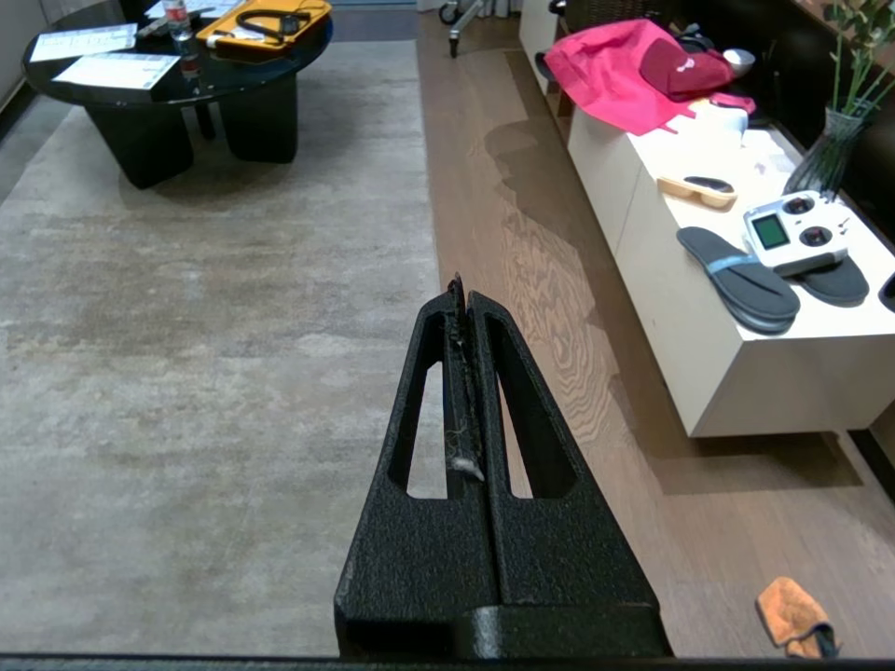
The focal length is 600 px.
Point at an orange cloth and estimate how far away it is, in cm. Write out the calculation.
Location: (791, 616)
Opposite edges: (769, 634), (823, 608)
Size in the image = sqrt((823 - 769)^2 + (634 - 608)^2) = 60 px
True size: about 10.3 cm
Distance from the camera = focal length * true size / size in the image = 600 * 10.3 / 60 = 103.0 cm
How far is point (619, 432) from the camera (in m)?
1.36
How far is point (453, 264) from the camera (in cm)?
176.4
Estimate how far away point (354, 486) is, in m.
1.26
